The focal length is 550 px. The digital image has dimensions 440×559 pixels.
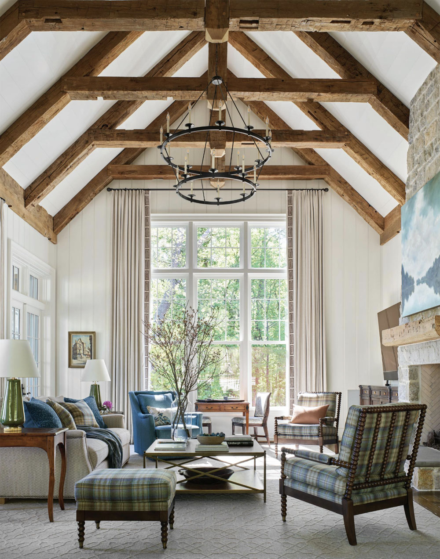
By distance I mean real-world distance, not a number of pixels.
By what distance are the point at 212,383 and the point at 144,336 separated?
51.4 inches

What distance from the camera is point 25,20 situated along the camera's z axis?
4.54 meters

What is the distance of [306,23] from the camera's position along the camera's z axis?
467 cm

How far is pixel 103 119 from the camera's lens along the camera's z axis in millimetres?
7078

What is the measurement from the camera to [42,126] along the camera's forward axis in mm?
5852

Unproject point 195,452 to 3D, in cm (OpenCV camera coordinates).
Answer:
(-20, 143, 450)

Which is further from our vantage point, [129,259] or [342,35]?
[129,259]

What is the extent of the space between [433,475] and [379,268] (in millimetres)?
4169

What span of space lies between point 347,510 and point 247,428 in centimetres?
403

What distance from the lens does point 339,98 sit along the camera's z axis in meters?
5.84

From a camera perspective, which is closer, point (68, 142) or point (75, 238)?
point (68, 142)

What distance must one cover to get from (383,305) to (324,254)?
120 cm

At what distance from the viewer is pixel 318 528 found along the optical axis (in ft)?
12.9

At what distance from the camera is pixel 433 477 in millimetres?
4969

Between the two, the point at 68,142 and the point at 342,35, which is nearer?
the point at 342,35

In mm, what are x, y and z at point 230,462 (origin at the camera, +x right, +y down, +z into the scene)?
(105, 1856, 5527)

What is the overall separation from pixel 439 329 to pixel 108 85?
398 centimetres

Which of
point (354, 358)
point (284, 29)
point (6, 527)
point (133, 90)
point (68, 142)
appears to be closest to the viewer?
point (6, 527)

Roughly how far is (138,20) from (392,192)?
3.94m

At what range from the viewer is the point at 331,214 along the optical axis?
8.72m

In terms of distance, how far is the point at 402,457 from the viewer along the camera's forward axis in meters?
3.77

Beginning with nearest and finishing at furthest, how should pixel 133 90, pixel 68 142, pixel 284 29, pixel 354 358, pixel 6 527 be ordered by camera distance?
pixel 6 527 → pixel 284 29 → pixel 133 90 → pixel 68 142 → pixel 354 358

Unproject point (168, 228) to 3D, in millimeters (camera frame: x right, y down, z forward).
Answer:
(-839, -828, 8844)
